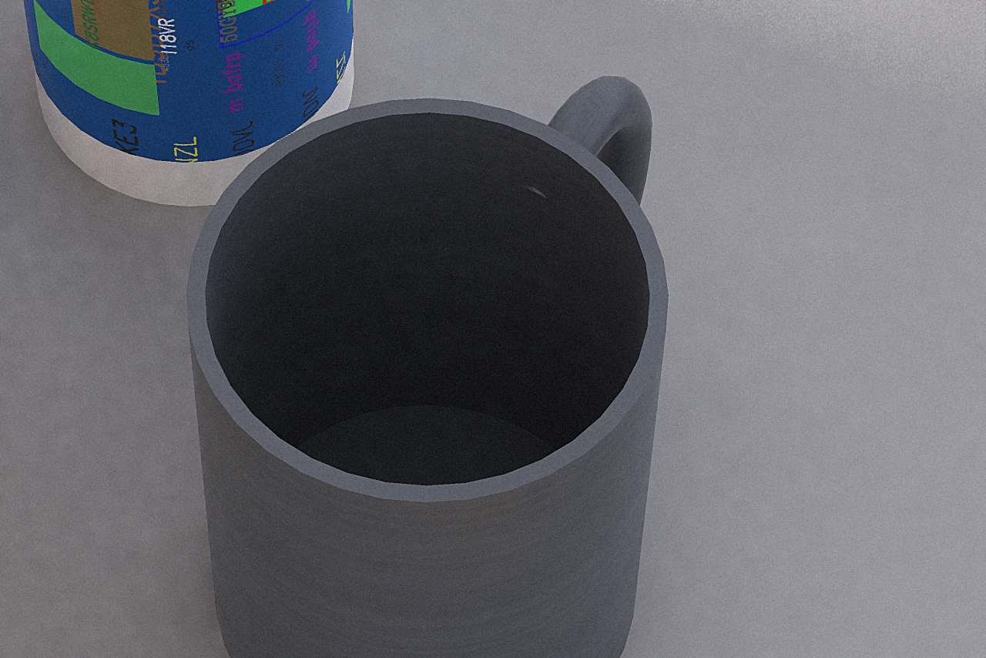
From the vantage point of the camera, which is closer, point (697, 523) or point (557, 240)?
point (557, 240)

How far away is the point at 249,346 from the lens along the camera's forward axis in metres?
0.62

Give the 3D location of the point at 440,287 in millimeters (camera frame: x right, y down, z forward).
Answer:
(-9, -7, 633)

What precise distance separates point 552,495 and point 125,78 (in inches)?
5.90

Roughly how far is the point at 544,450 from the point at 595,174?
94mm

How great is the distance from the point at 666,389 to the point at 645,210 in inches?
1.63

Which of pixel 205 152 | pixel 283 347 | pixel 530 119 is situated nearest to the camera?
pixel 530 119

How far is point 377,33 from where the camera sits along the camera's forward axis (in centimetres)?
71.9

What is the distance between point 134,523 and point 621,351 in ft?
0.35

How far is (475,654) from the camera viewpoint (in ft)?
1.95

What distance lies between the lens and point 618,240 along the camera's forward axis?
0.59m

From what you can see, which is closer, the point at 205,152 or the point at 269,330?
the point at 269,330

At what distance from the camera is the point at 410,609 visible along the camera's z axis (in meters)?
0.58

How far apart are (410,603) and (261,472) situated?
0.117 feet

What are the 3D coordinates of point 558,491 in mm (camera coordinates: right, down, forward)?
(10, 26, 558)

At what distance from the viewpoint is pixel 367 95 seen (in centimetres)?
71.1

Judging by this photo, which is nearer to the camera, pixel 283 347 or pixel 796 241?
pixel 283 347

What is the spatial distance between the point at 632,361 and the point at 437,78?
13.0 centimetres

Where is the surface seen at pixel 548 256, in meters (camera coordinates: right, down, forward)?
(0.010, -0.012, 0.612)

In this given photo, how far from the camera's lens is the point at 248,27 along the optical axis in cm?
65.2

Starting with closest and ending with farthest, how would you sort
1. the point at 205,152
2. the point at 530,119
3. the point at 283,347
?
the point at 530,119 → the point at 283,347 → the point at 205,152

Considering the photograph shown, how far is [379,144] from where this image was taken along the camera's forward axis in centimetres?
59.4

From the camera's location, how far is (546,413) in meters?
0.66
